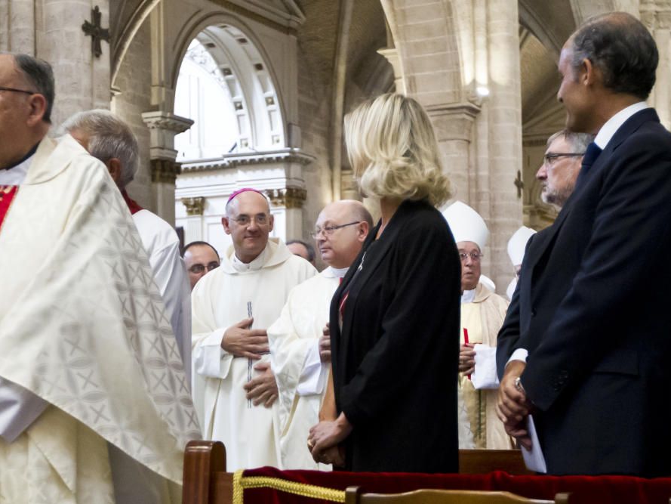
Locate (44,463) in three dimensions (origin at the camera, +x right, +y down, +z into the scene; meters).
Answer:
(-0.69, 0.50, 2.63)

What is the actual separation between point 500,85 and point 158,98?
5.93 metres

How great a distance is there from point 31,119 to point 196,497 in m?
1.24

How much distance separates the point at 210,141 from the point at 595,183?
709 inches

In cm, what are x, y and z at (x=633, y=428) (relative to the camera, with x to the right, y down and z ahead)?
(65, 39, 242)

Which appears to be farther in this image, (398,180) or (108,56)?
(108,56)

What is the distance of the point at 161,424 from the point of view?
9.06 ft

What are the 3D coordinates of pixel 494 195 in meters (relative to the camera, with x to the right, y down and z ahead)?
(1.83, -0.65, 12.69)

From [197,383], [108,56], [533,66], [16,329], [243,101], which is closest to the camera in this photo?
[16,329]

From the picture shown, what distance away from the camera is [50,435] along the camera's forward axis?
8.67ft

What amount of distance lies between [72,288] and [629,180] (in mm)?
1348

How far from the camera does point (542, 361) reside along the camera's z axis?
2476 mm

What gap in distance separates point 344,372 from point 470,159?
32.9 ft

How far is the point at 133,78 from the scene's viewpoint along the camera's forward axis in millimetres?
16356

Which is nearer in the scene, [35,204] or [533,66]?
[35,204]

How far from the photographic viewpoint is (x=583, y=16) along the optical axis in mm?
17839

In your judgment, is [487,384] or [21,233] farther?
[487,384]

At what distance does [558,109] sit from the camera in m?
27.3

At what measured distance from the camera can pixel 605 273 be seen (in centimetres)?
245

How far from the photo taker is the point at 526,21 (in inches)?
861

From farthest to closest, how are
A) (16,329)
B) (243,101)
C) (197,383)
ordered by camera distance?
(243,101) > (197,383) > (16,329)

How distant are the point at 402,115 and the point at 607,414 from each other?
1.02m

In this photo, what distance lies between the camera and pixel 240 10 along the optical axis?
18240 millimetres
